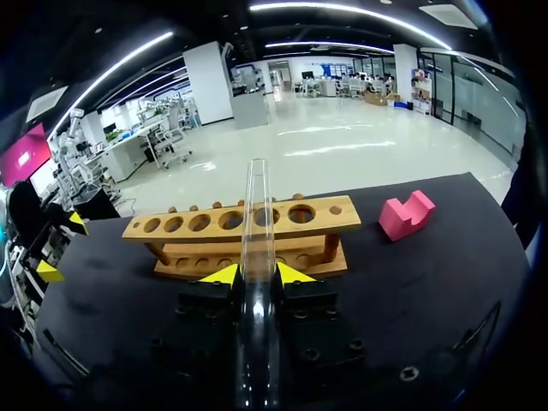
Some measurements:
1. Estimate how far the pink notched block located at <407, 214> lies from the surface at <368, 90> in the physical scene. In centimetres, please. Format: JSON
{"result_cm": 664}
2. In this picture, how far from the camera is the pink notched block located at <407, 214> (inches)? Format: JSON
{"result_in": 7}
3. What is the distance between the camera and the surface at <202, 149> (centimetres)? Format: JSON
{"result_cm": 305}
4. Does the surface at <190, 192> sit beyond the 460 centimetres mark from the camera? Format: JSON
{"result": false}
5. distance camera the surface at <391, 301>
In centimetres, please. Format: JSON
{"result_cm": 13}
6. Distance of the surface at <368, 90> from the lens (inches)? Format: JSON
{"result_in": 178}
